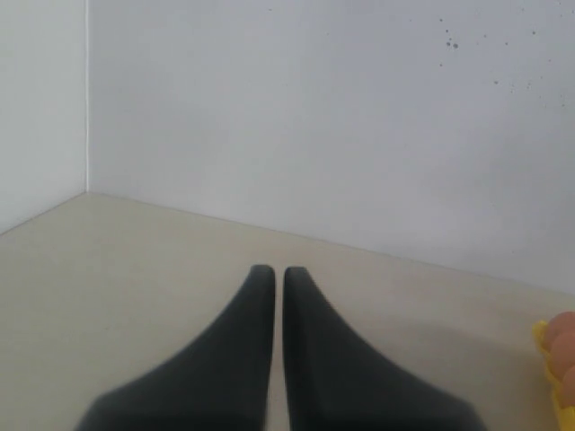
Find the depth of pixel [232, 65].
roughly 64.9 centimetres
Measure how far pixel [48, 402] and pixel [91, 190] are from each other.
roughly 47.3 centimetres
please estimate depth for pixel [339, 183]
roughly 68.2 centimetres
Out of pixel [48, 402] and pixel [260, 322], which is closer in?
pixel [260, 322]
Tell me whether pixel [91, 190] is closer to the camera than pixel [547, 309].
no
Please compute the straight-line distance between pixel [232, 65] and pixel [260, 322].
roughly 60.9 centimetres
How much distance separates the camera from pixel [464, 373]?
roughly 45.3 centimetres
